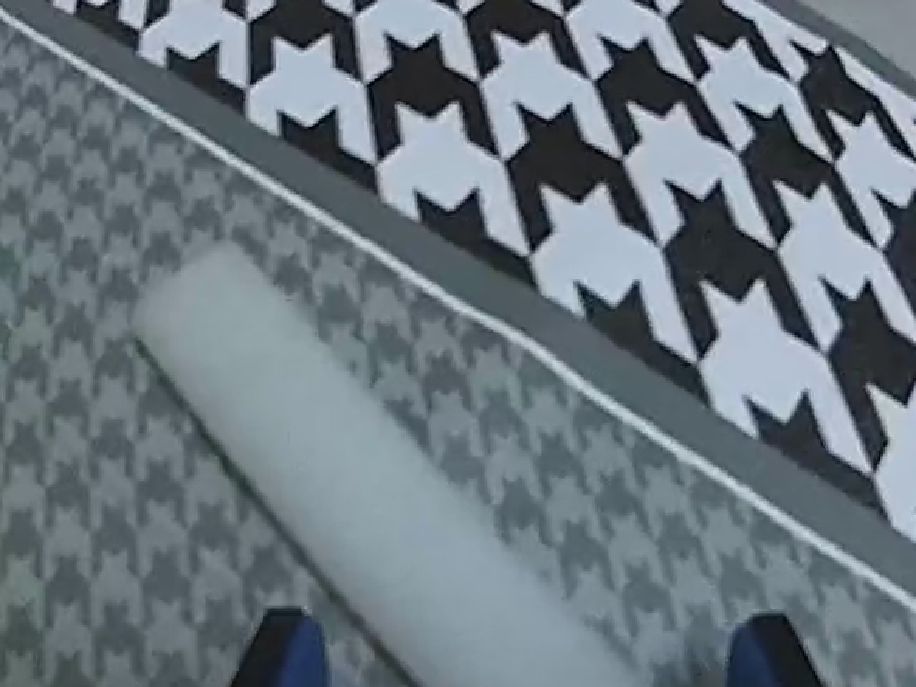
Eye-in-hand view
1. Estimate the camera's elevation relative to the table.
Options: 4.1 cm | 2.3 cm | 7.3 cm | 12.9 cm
12.9 cm
